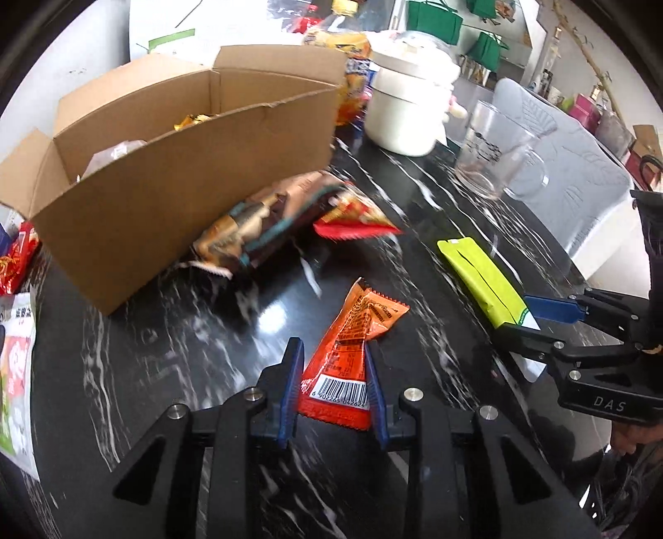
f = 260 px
Query: Estimate how far from the lens point 262,346 is. Tell me briefly.
Result: Close to 12.8 cm.
Query: dist point 528,304 to point 471,103? Tell me briefly.
Result: ~207.0 cm
Query: Tell me the distance between the camera and point 404,489. Answer in a sentence.
Result: Point 404,489 sits about 9.1 cm away.
Query: Along the viewing direction, how far away is point 471,103? Tell me briefly.
Result: Roughly 138.2 cm.
Query: Distance of point 401,108 from camera < 9.3 cm? True or false?
Result: false
